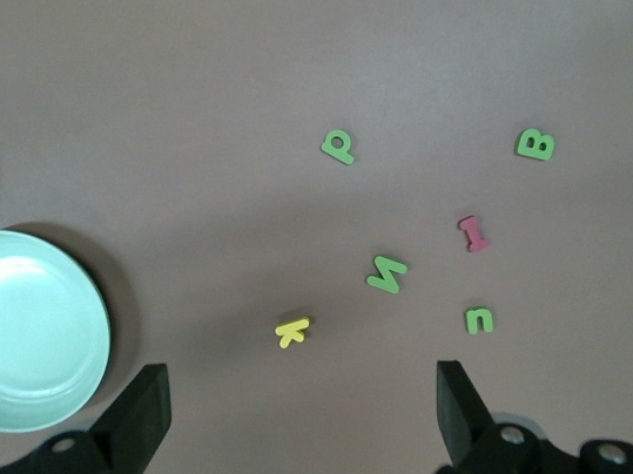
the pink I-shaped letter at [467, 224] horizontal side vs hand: Right
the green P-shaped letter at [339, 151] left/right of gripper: Right
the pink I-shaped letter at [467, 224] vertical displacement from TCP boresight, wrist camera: Up by 1.0 cm
